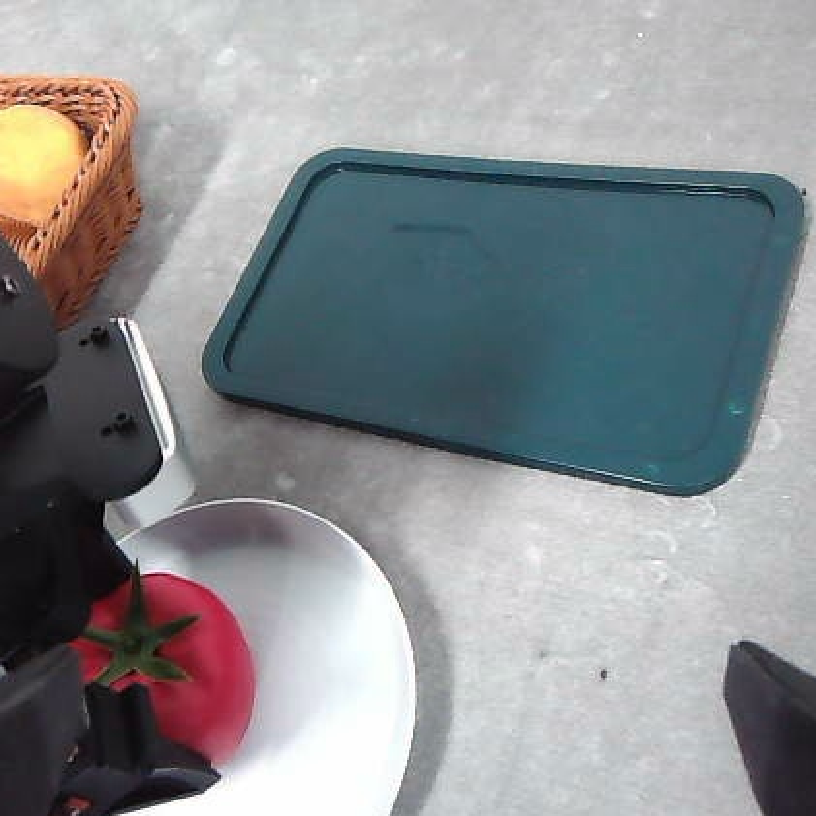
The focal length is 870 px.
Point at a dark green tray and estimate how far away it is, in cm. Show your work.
Location: (566, 318)
Edge pixels: (261, 244), (772, 344)
Size in the image = √((772 − 261)² + (344 − 244)²) = 521 px
True size ≈ 26.2 cm
Depth = focal length × true size / size in the image = 870 × 26.2 / 521 = 43.8 cm
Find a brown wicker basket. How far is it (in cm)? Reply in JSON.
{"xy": [70, 251], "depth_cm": 47.0}
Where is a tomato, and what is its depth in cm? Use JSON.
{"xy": [161, 634], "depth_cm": 30.5}
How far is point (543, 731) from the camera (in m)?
0.325
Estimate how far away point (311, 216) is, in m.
0.477
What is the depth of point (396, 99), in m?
0.506
